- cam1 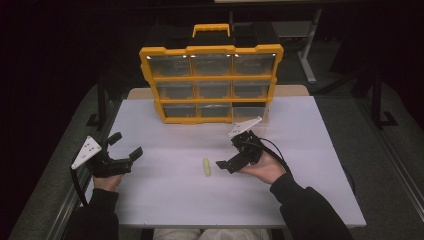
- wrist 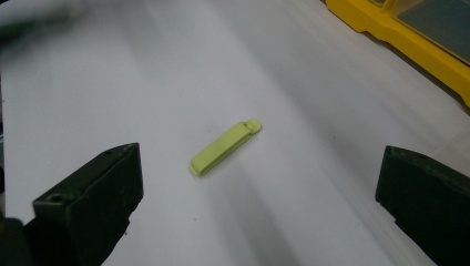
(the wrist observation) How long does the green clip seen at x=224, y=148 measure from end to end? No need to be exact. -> 7cm.
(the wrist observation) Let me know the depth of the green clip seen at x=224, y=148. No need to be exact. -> 19cm.
